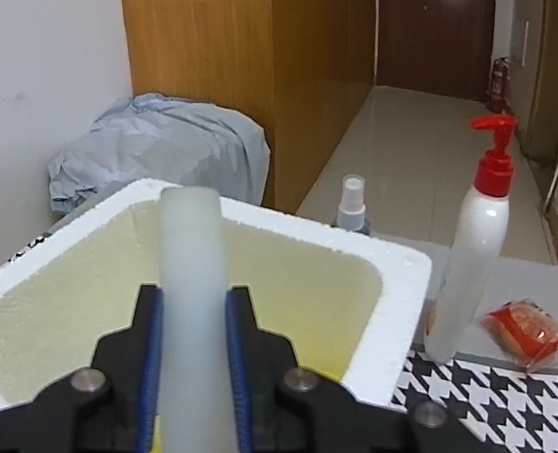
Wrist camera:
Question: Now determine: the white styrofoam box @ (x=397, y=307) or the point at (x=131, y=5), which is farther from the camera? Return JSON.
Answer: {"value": "point at (x=131, y=5)"}

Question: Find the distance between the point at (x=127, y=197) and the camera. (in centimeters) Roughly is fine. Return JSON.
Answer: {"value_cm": 24}

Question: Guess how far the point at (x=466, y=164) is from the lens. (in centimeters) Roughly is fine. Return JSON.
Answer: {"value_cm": 241}

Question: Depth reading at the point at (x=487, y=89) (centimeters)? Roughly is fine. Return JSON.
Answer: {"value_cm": 332}

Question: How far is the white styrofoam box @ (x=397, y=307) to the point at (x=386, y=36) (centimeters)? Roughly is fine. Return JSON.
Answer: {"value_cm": 376}

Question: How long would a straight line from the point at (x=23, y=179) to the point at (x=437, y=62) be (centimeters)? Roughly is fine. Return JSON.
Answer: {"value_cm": 337}

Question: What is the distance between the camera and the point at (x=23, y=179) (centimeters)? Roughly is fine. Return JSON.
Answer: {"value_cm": 115}

